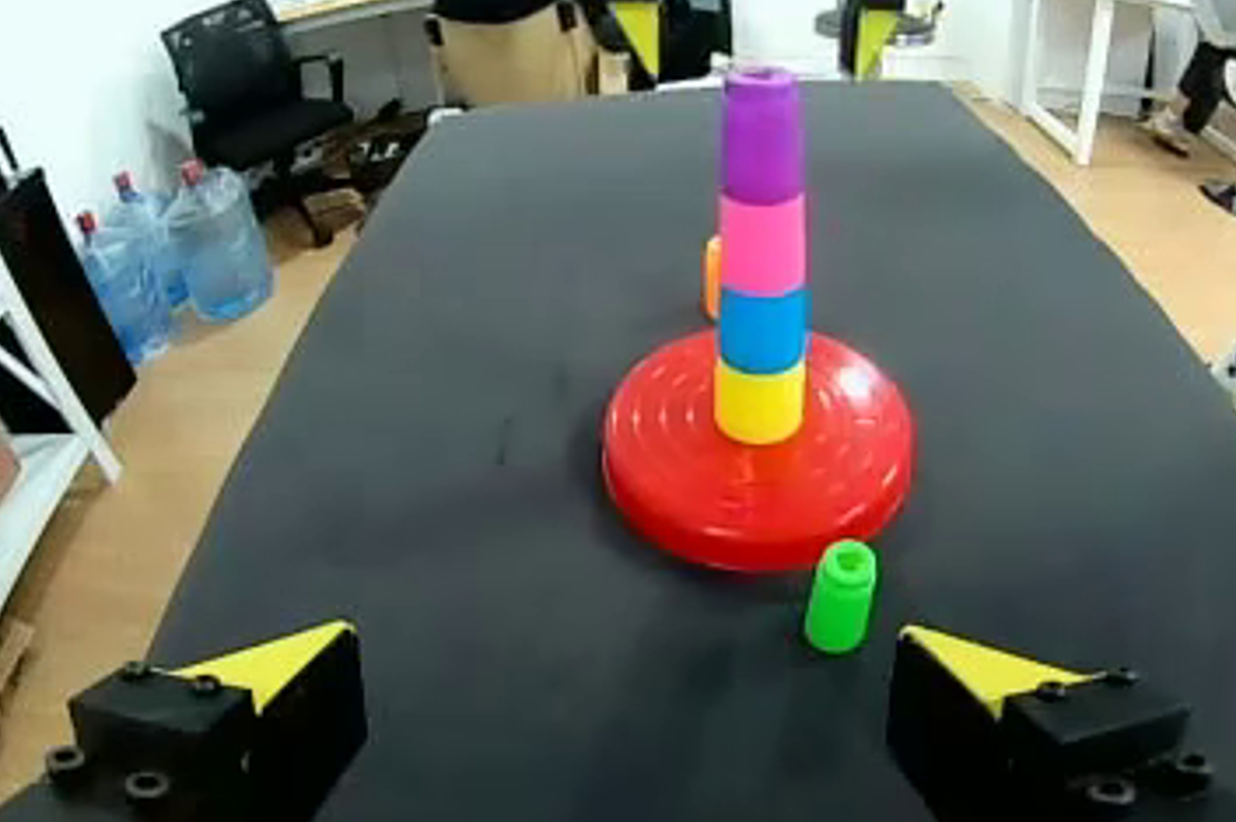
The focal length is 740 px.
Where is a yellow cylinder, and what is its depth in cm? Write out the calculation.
Location: (754, 407)
Opposite edges: (716, 402), (803, 402)
Apparent size = 803 - 716 = 87 px
Physical size ≈ 4.5 cm
Distance from the camera = focal length × physical size / apparent size = 740 × 4.5 / 87 = 38.3 cm
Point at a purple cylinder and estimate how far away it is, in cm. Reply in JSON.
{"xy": [765, 141], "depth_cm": 28.9}
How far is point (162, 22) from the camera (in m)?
2.167
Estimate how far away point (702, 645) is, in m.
0.316
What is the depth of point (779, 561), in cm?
34.1
